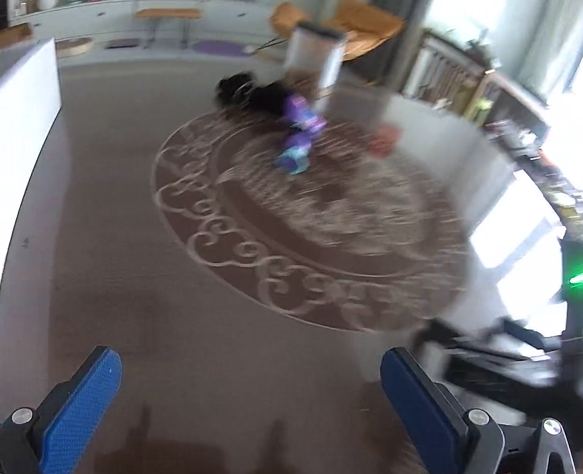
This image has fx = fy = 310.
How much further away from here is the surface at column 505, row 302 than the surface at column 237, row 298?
approx. 9.1 cm
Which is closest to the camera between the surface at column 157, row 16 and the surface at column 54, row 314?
the surface at column 54, row 314
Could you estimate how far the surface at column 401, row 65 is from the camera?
approx. 226.0 cm
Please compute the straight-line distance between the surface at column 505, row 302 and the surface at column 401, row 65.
approx. 259.3 cm
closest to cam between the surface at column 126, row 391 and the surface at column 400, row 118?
the surface at column 126, row 391
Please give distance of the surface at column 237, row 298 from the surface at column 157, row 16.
approx. 256.4 cm
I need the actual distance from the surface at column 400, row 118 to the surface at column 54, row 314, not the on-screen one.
approx. 61.7 cm
